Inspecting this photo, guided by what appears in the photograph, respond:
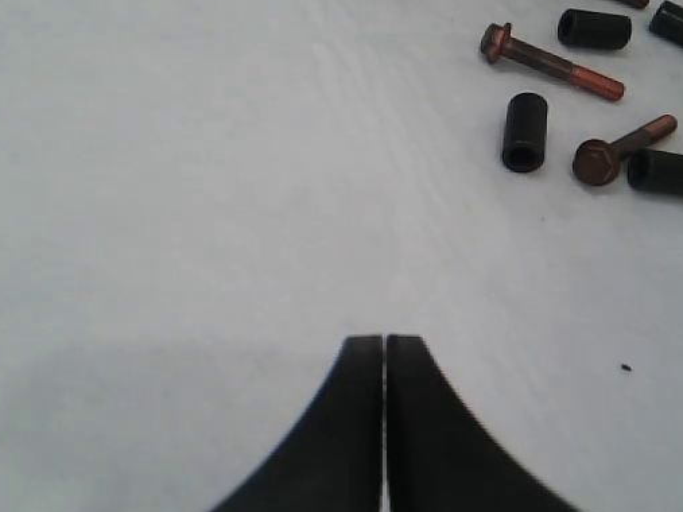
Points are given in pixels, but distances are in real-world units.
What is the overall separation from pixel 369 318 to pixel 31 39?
17.3 centimetres

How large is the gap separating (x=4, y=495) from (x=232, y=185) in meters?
0.12

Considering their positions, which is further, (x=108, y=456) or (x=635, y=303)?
(x=635, y=303)

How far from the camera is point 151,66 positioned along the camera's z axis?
26.9 centimetres

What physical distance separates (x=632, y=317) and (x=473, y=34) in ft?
0.54

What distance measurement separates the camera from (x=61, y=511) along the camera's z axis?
0.17m

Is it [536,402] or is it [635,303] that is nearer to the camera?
[536,402]

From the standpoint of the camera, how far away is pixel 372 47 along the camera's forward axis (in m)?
0.30

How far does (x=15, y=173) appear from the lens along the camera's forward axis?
227 millimetres

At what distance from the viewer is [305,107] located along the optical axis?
0.27m

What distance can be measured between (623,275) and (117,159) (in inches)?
7.60

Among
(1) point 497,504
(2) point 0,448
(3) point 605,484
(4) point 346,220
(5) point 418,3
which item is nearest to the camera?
(1) point 497,504

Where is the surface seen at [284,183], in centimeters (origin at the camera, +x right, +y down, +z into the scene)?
(-2.1, -2.7, 24.8)

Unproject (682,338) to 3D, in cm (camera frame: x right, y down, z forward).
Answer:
(12.5, 3.0, 24.2)

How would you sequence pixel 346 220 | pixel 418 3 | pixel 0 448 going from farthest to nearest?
pixel 418 3
pixel 346 220
pixel 0 448

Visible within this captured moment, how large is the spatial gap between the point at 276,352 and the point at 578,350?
0.342ft

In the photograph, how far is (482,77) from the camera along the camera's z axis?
309mm

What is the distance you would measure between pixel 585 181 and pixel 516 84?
6.4cm

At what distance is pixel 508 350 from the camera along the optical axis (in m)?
0.23

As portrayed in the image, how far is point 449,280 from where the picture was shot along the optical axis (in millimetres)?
237

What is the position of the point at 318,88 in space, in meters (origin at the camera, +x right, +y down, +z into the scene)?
(-0.010, -0.072, 0.281)

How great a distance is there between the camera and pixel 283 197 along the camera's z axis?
0.800 ft

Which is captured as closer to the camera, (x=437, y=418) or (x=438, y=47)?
(x=437, y=418)
